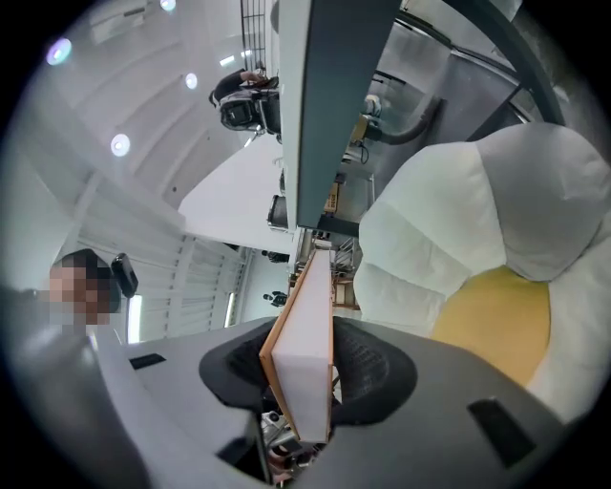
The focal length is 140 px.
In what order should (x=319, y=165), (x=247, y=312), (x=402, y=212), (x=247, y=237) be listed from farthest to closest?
(x=247, y=312) > (x=247, y=237) > (x=402, y=212) > (x=319, y=165)

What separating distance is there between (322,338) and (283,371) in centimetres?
3.2

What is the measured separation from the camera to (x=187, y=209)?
8.434ft

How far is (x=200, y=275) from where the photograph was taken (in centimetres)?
282.9

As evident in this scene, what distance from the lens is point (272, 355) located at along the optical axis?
0.228ft

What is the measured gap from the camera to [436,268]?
341mm

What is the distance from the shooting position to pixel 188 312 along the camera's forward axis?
2427 millimetres

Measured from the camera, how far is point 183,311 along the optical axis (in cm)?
227.7

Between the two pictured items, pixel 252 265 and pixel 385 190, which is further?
pixel 252 265

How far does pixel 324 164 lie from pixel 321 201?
0.431ft

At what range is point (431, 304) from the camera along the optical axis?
392 mm

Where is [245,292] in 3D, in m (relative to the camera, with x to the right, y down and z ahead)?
(-2.205, 1.685, 4.633)

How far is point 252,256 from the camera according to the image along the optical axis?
4.96 m

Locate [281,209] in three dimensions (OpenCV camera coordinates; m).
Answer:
(-0.462, -0.577, 2.313)

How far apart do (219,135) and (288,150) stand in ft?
21.33

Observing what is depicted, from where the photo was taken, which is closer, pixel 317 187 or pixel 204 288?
pixel 317 187

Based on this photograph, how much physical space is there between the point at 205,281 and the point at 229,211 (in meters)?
1.95

